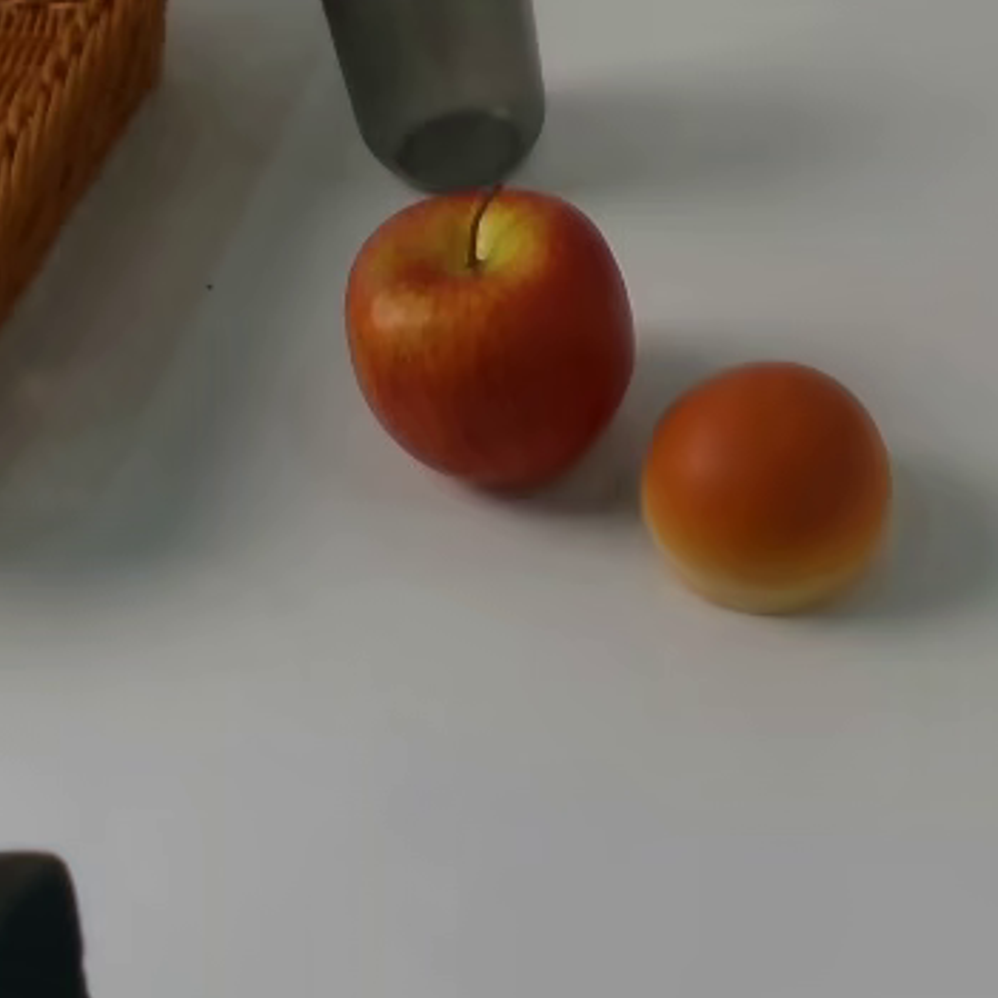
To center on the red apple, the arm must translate left.
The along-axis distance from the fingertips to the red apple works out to 33.5 centimeters.
